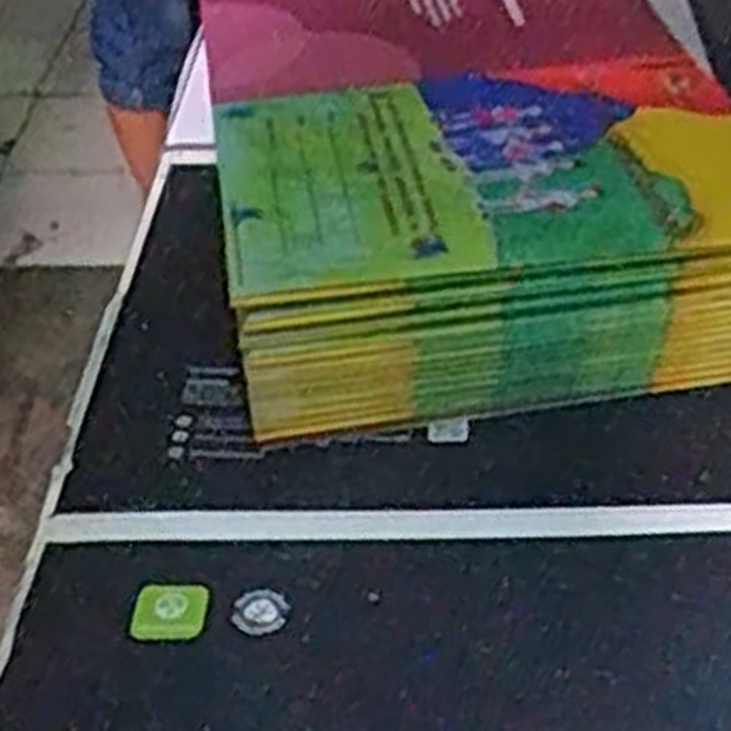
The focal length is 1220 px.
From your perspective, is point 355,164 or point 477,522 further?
point 355,164

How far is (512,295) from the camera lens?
0.480m

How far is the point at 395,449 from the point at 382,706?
0.128 meters

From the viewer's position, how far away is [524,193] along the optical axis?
50.8 cm

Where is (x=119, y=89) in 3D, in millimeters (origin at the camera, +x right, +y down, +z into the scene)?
(-344, -386, 1736)

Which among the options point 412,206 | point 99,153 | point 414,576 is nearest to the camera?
point 414,576

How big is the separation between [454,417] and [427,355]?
0.038 m

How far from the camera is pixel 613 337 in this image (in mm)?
510

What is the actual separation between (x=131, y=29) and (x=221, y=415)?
1.281 meters

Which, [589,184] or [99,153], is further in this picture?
[99,153]

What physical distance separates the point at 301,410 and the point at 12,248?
194.4 cm

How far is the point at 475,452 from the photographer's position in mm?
520

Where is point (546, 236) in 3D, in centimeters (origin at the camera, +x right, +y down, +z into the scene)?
(7.1, -5.1, 48.1)

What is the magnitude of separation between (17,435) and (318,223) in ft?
4.875

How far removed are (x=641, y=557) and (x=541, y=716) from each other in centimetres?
8.0

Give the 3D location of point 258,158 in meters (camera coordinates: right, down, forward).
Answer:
(-0.048, -0.094, 0.560)

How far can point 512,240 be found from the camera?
0.479 m

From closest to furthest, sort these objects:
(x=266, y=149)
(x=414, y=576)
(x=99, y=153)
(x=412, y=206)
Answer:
(x=414, y=576), (x=412, y=206), (x=266, y=149), (x=99, y=153)

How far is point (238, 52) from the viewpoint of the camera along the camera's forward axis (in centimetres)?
73.2

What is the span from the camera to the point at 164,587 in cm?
45.2

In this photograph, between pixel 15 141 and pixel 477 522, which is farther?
pixel 15 141

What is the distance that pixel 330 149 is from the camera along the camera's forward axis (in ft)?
1.814

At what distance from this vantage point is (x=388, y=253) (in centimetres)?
47.4
